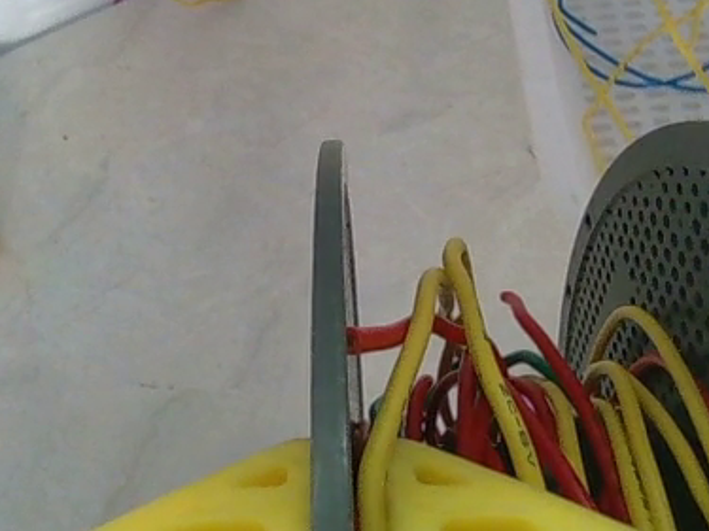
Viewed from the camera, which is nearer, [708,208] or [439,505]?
[439,505]

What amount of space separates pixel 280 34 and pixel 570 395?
366 mm

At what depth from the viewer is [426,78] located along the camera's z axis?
41.9 cm

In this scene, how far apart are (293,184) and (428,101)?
8.9 centimetres

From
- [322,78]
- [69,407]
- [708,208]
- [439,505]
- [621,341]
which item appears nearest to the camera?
[439,505]

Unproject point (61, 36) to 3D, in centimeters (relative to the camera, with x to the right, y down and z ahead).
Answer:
(-18.9, -14.7, 46.3)

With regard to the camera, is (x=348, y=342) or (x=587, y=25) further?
(x=587, y=25)

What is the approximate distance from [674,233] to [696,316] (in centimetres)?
1.7

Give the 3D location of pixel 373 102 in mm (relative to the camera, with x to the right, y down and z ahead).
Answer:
(11, -92, 414)

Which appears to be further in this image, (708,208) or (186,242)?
(186,242)

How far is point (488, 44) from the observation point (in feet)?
1.392

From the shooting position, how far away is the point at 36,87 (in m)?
0.446

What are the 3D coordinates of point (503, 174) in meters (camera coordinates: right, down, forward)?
(0.078, -0.048, 0.385)

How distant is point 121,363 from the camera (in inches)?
14.25

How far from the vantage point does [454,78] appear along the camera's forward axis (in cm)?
41.6

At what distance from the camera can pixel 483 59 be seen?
1.377ft

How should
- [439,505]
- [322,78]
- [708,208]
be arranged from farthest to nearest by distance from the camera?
[322,78] → [708,208] → [439,505]

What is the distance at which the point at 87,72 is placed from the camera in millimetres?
446

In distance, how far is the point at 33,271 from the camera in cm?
39.0

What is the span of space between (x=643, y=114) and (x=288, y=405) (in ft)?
0.769

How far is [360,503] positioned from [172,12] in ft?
1.455

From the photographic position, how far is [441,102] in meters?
0.409

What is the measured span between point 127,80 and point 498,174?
229 mm
